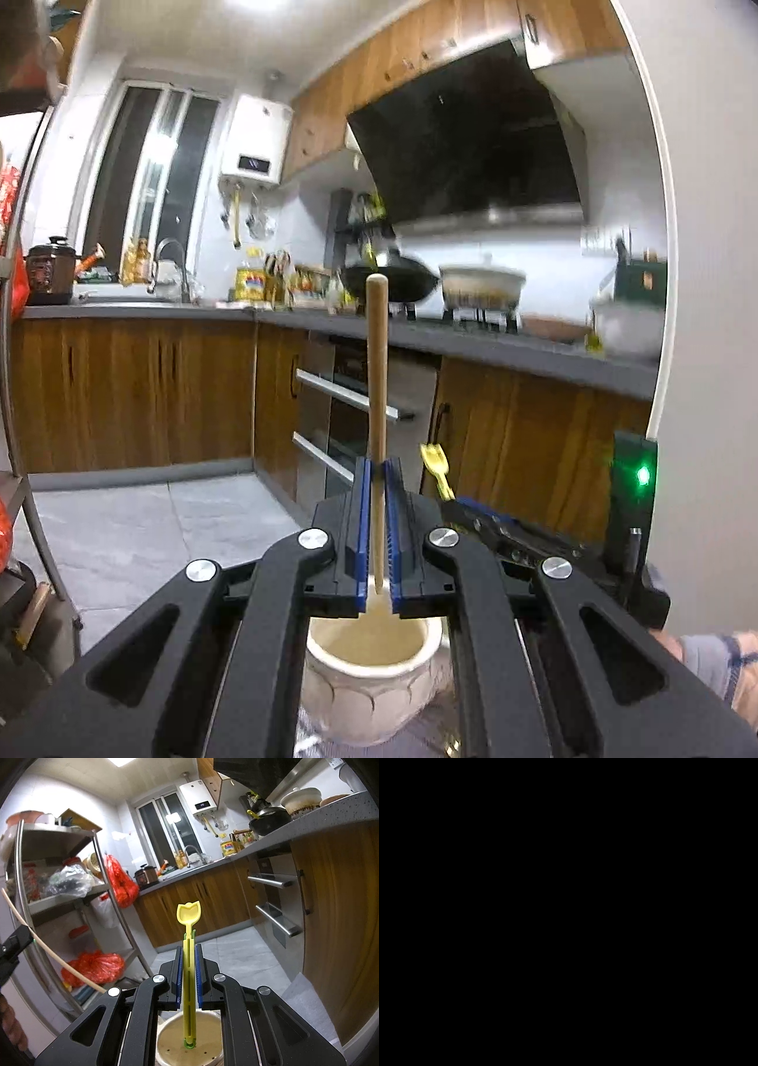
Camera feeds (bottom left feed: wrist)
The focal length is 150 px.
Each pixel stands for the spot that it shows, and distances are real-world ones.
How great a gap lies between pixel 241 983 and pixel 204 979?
946 millimetres

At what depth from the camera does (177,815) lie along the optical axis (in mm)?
1868

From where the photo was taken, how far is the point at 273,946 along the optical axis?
926 millimetres

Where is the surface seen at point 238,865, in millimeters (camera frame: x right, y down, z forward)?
(435, -446, 1216)

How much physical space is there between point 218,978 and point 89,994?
0.631m

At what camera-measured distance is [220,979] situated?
0.258 feet

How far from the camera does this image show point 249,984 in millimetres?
814

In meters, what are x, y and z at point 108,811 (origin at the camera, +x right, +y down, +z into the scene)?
(-1.137, -1.432, 1.413)

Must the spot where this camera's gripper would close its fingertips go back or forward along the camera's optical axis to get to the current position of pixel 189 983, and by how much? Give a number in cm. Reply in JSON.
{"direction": "back", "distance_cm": 2.6}

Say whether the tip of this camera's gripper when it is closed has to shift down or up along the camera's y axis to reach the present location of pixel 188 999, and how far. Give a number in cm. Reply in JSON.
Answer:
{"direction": "down", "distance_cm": 2.7}

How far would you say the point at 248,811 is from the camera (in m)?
0.627

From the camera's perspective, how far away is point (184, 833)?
76.48 inches

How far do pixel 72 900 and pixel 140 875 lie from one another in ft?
3.933

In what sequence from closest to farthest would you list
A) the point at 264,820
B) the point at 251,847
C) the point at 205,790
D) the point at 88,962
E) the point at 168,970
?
the point at 168,970 < the point at 88,962 < the point at 251,847 < the point at 264,820 < the point at 205,790

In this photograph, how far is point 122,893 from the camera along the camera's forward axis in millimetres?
1280

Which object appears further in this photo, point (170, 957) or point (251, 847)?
point (170, 957)

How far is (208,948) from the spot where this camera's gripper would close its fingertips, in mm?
1398

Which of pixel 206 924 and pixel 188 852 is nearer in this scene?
pixel 206 924

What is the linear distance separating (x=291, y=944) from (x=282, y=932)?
3.90 inches

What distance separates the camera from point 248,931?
145.5 centimetres

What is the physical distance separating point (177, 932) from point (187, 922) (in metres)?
1.517

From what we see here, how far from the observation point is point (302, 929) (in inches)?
17.09

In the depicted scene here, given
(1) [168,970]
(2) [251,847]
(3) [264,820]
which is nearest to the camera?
(1) [168,970]

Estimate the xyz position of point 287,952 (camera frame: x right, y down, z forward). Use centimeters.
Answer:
(52.1, 20.0, 63.4)

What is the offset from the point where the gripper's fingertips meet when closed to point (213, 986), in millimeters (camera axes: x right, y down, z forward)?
(12, 6, -52)

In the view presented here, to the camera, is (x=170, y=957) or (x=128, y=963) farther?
(x=170, y=957)

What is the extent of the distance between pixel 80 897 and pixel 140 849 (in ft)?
5.163
